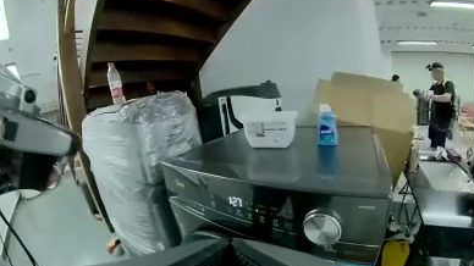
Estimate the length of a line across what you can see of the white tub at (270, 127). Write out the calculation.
True span ≈ 15.1 cm
Edges: (243, 129), (295, 129)
Apparent span = 295 - 243 = 52 px
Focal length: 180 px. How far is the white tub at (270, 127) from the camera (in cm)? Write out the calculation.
Distance = focal length * true span / apparent span = 180 * 15.1 / 52 = 52.3 cm
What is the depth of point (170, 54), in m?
1.669
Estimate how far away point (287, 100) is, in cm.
173.2
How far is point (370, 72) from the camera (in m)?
1.303
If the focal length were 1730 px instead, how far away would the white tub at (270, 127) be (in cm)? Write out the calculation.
Distance = focal length * true span / apparent span = 1730 * 15.1 / 52 = 502.4 cm
